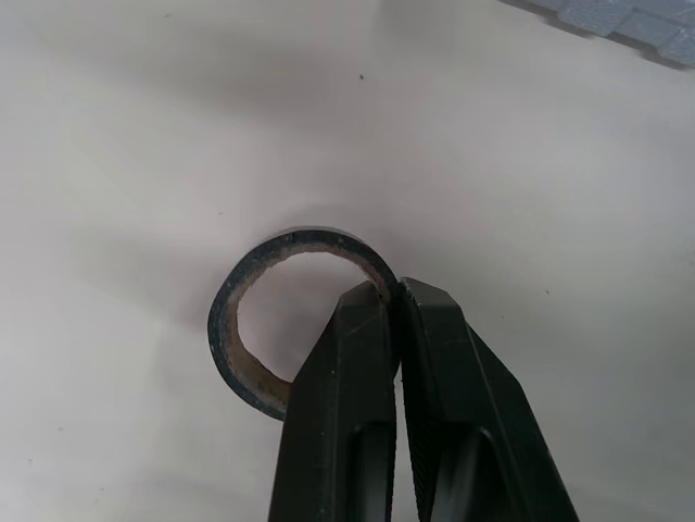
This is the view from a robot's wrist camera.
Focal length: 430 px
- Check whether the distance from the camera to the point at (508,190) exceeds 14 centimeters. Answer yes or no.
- no
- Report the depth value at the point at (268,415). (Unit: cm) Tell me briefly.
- The camera sees the point at (268,415) at a depth of 8.9 centimeters.
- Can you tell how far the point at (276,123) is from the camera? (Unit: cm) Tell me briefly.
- The z-distance from the camera to the point at (276,123) is 10.4 centimeters.
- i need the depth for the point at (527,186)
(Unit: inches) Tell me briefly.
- The distance between the lens and the point at (527,186) is 4.0 inches.
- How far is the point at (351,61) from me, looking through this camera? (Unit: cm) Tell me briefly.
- Seen from the camera, the point at (351,61) lies at a depth of 10.5 centimeters.
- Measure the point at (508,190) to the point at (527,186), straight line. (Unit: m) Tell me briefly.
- The real-world distance between the point at (508,190) and the point at (527,186) is approximately 0.005 meters.
